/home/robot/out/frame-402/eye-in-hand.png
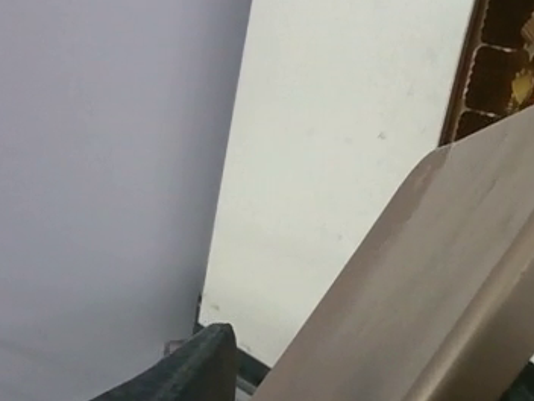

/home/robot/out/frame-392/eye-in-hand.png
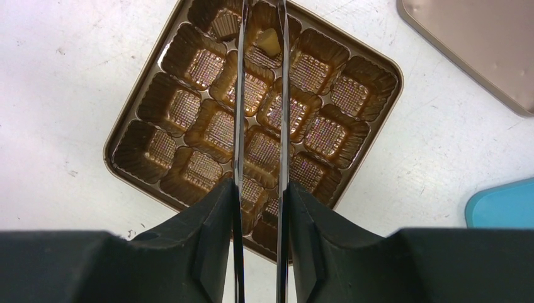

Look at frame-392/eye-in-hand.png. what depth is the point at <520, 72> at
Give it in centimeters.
Approx. 25.8 cm

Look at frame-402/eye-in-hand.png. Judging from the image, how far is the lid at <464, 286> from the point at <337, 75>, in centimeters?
Approx. 52.1 cm

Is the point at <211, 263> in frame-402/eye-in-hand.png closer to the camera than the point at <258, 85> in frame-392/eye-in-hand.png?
No

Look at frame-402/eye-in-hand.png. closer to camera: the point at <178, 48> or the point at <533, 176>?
The point at <533, 176>

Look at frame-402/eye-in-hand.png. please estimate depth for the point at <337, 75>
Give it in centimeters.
Approx. 61.2 cm

